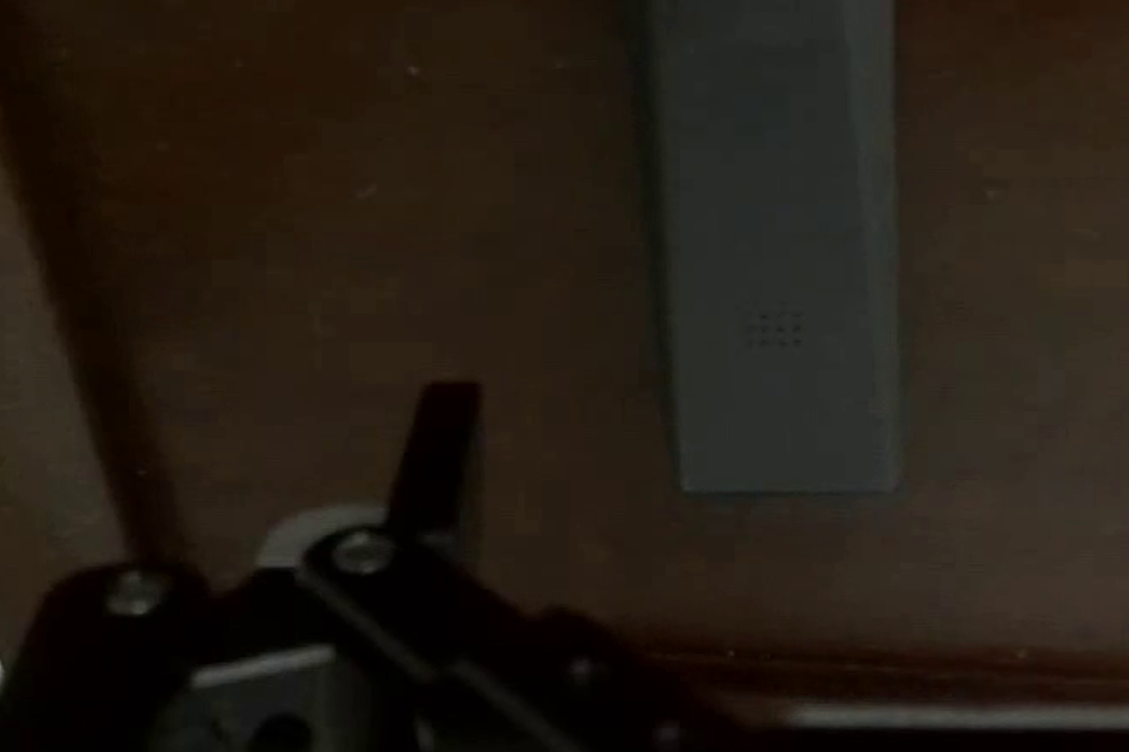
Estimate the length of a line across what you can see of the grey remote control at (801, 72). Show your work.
Real size ≈ 4.0 cm
Endpoints: (649, 76), (893, 70)
Apparent size = sqrt((893 - 649)^2 + (76 - 70)^2) = 244 px
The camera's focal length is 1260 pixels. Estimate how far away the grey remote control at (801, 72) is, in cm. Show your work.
Depth = focal length * real size / apparent size = 1260 * 4.0 / 244 = 20.7 cm
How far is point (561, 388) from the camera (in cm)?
27.6
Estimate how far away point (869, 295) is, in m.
0.227
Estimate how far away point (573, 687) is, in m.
0.090
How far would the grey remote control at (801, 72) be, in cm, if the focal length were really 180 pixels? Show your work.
Depth = focal length * real size / apparent size = 180 * 4.0 / 244 = 3.0 cm
